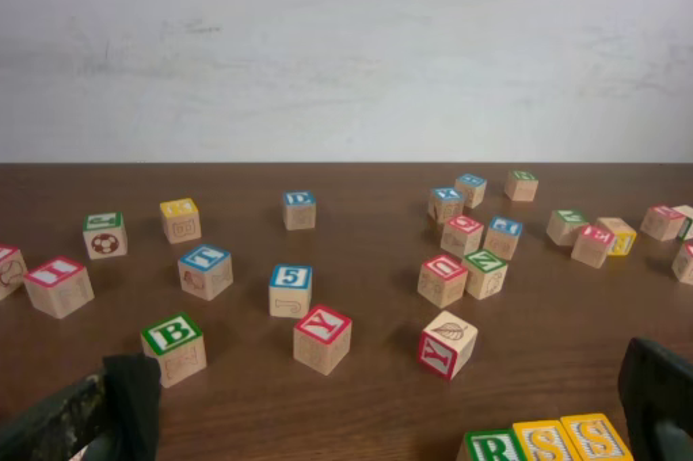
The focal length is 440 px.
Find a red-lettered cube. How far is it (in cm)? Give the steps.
Location: (57, 279)
Endpoints: (45, 263), (72, 311)
Span in pixels = √((72 - 45)² + (311 - 263)²) = 55 px
Physical span ≈ 4.2 cm
Depth = focal length × physical span / span in pixels = 440 × 4.2 / 55 = 33.6 cm
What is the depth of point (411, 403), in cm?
29.2
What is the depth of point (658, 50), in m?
0.657
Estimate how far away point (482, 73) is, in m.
0.616
